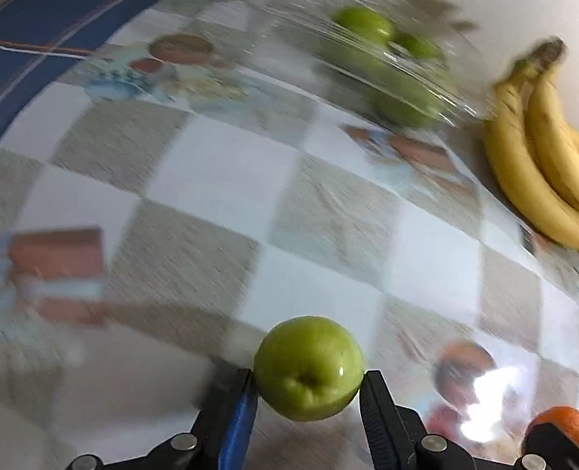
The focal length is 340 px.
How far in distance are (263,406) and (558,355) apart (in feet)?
0.718

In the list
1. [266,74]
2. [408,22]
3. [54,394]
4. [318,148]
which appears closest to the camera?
[54,394]

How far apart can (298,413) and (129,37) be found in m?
0.283

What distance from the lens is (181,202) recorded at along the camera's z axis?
0.164 metres

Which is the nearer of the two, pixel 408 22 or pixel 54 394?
pixel 54 394

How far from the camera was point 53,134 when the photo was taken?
16.2 cm

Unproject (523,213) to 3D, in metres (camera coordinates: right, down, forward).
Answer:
(0.188, -0.025, 0.229)

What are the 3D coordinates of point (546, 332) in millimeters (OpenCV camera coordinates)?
(188, 64, 189)

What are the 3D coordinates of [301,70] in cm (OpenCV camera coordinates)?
(0.8, -12.7, 23.8)

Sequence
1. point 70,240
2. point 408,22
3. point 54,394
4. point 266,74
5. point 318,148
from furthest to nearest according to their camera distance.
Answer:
1. point 408,22
2. point 266,74
3. point 318,148
4. point 70,240
5. point 54,394

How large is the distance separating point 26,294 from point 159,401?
0.084 meters

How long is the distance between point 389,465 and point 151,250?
133 mm

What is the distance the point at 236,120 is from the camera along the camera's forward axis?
195mm

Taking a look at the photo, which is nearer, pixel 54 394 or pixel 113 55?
pixel 54 394

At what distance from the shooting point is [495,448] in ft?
0.476

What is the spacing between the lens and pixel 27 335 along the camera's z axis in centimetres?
11.8

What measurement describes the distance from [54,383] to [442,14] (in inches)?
15.61

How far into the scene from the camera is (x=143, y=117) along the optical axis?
0.593ft

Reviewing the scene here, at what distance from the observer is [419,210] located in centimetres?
20.1

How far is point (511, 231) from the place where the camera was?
22.0 centimetres

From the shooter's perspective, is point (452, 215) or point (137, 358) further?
point (452, 215)

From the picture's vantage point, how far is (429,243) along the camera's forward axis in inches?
7.55

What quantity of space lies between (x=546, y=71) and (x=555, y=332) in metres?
0.210
